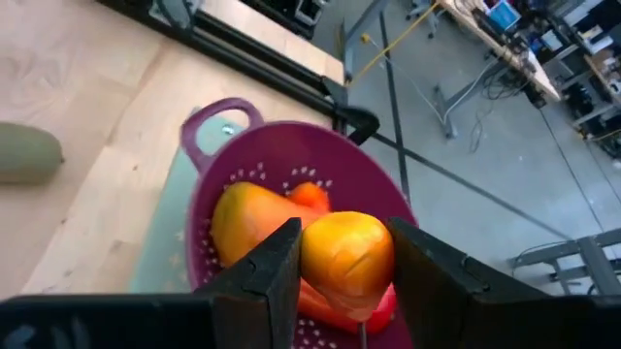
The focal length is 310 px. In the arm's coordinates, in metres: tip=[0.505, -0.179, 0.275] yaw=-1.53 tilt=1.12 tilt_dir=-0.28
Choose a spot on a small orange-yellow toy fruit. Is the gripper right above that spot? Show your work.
Small orange-yellow toy fruit: at (347, 254)
Where the gripper would land: (342, 228)
Error right in the picture ~ -0.008 m
Error up in the picture ~ -0.016 m
Picture right, in the arm's axes = (cos(yaw), sin(yaw)) = (cos(-1.53), sin(-1.53)) = (0.041, -0.999)
Picture up, in the arm's axes = (-sin(yaw), cos(yaw)) = (0.999, 0.041)
Move = error right * picture right + error up * picture up = -0.008 * (0.041, -0.999) + (-0.016) * (0.999, 0.041) = (-0.016, 0.007) m
Goal = tip + move = (0.505, -0.179) + (-0.016, 0.007) = (0.489, -0.172) m
Distance to move = sqrt((-0.016)**2 + 0.007**2) = 0.017 m
Lined up (within 0.02 m)? 0.017 < 0.02, so yes
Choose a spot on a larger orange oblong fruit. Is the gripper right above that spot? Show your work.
Larger orange oblong fruit: at (243, 223)
Where the gripper would land: (342, 228)
Error right in the picture ~ -0.014 m
Error up in the picture ~ 0.028 m
Picture right, in the arm's axes = (cos(yaw), sin(yaw)) = (cos(-1.53), sin(-1.53)) = (0.041, -0.999)
Picture up, in the arm's axes = (-sin(yaw), cos(yaw)) = (0.999, 0.041)
Move = error right * picture right + error up * picture up = -0.014 * (0.041, -0.999) + 0.028 * (0.999, 0.041) = (0.027, 0.015) m
Goal = tip + move = (0.505, -0.179) + (0.027, 0.015) = (0.532, -0.164) m
Distance to move = sqrt(0.027**2 + 0.015**2) = 0.031 m
Lined up (within 0.02 m)? 0.031 >= 0.02, so no
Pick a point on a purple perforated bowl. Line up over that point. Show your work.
Purple perforated bowl: at (383, 209)
Where the gripper would land: (342, 228)
Error right in the picture ~ 0.085 m
Error up in the picture ~ 0.066 m
Picture right, in the arm's axes = (cos(yaw), sin(yaw)) = (cos(-1.53), sin(-1.53)) = (0.041, -0.999)
Picture up, in the arm's axes = (-sin(yaw), cos(yaw)) = (0.999, 0.041)
Move = error right * picture right + error up * picture up = 0.085 * (0.041, -0.999) + 0.066 * (0.999, 0.041) = (0.069, -0.082) m
Goal = tip + move = (0.505, -0.179) + (0.069, -0.082) = (0.574, -0.261) m
Distance to move = sqrt(0.069**2 + (-0.082)**2) = 0.107 m
Lined up to begin with (within 0.02 m)? 0.107 >= 0.02, so no
